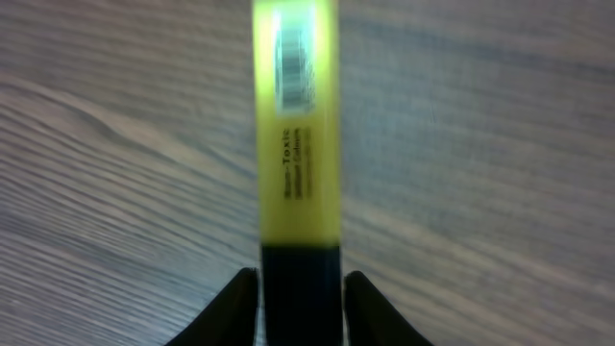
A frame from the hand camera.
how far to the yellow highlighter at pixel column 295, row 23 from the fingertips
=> approx. 73 mm
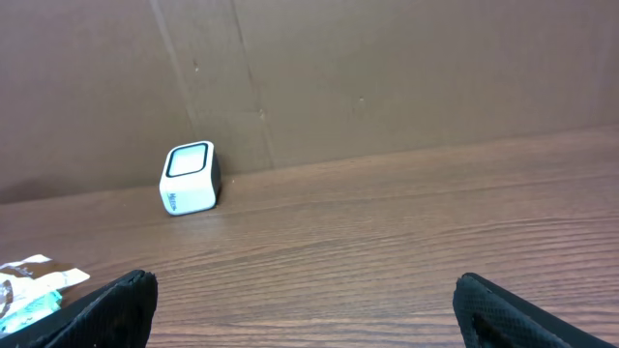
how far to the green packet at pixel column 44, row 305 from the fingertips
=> approx. 390 mm
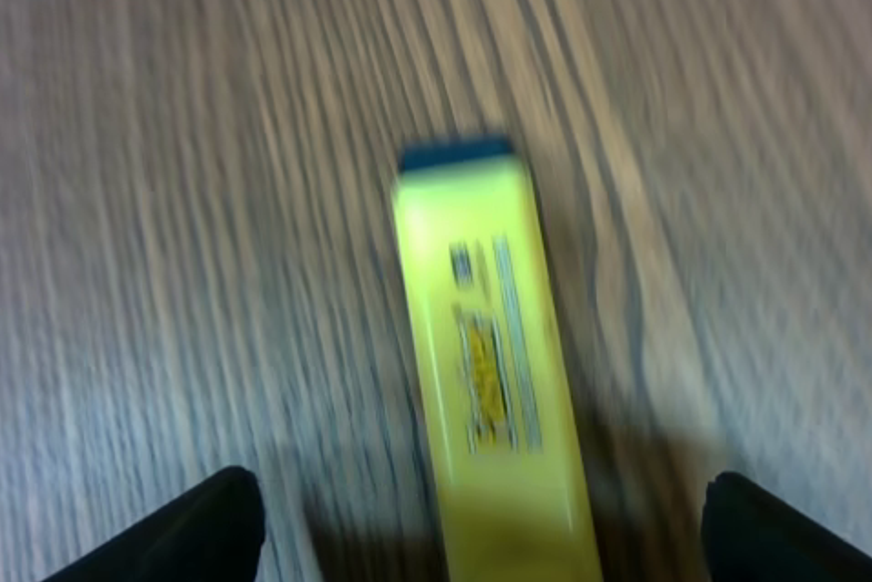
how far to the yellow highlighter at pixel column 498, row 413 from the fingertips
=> approx. 14 mm
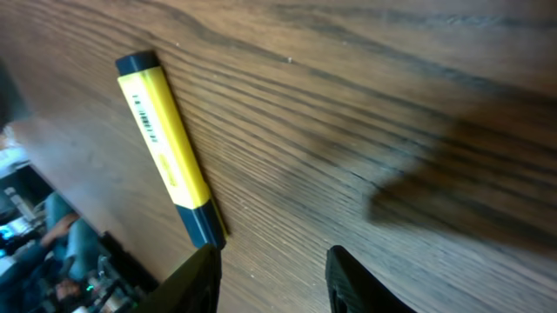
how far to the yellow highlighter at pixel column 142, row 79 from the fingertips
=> approx. 100 mm
